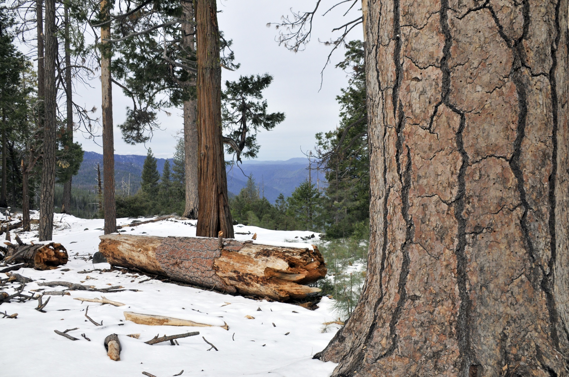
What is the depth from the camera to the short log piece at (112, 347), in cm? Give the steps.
Opposite edges: (109, 334), (117, 360)
True size parallel to the image plane ≈ 16.1 cm
Apparent size = √((117 - 109)² + (360 - 334)²) = 27 px
Focal length ≈ 320 px
Distance = focal length · true size / apparent size = 320 · 16.1 / 27 = 190.8 cm
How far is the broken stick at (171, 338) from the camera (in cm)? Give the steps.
Opposite edges: (144, 342), (199, 333)
True size parallel to the image plane ≈ 36.8 cm
Apparent size = √((199 - 144)² + (342 - 333)²) = 56 px
Distance = focal length · true size / apparent size = 320 · 36.8 / 56 = 210.3 cm
